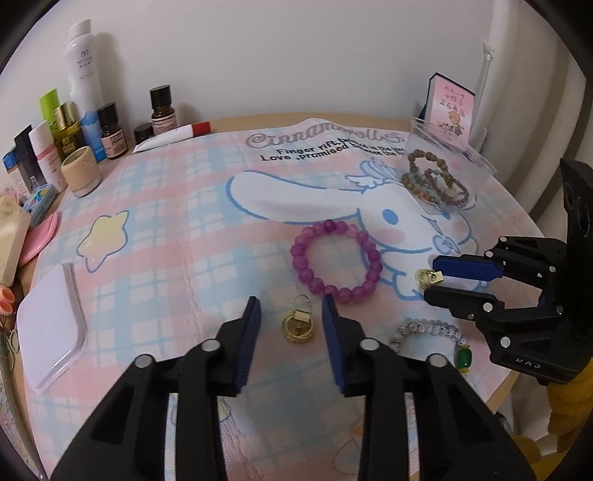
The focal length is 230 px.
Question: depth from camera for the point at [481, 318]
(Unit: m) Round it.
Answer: Approximately 0.10 meters.

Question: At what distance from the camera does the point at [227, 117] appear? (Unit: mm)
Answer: Approximately 340 millimeters.

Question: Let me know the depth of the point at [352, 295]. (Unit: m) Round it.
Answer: Approximately 0.14 meters.

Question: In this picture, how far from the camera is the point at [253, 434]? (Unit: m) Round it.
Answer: Approximately 0.09 meters.

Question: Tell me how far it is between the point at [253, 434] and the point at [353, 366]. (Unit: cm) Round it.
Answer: Approximately 7 centimeters.

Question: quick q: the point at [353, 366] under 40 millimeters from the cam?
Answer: No.

